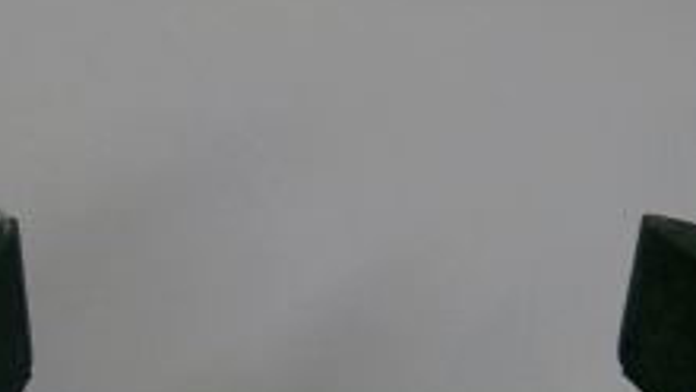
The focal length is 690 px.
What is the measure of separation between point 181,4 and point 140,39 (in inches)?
0.95

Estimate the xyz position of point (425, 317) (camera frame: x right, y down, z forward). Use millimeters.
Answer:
(19, 31, 177)

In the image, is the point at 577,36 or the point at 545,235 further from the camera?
the point at 577,36

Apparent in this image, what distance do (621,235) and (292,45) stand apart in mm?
120

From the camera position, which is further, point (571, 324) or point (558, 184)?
point (558, 184)

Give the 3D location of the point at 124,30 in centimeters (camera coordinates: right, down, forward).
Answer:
(-8.0, -6.0, 23.9)

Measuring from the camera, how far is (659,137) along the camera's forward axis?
8.96 inches

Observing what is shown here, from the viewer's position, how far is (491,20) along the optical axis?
0.26 metres

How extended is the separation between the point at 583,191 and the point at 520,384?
6.8 centimetres

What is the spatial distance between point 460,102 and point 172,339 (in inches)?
4.79

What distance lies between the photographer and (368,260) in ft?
0.61

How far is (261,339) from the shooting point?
0.549 feet

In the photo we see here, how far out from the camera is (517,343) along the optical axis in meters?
0.17

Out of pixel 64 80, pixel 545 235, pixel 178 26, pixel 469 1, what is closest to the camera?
pixel 545 235

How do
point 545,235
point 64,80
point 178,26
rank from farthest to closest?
1. point 178,26
2. point 64,80
3. point 545,235

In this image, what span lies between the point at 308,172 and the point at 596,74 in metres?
0.11

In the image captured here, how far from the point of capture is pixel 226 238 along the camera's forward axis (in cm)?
18.6

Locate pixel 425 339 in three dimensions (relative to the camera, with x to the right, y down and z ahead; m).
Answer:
(0.018, 0.035, 0.173)

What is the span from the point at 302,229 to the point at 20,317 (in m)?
0.11

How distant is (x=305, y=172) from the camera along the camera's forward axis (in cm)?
20.4

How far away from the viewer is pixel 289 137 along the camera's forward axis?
0.21 metres

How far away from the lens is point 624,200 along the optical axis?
0.687 ft

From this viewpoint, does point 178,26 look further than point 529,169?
Yes
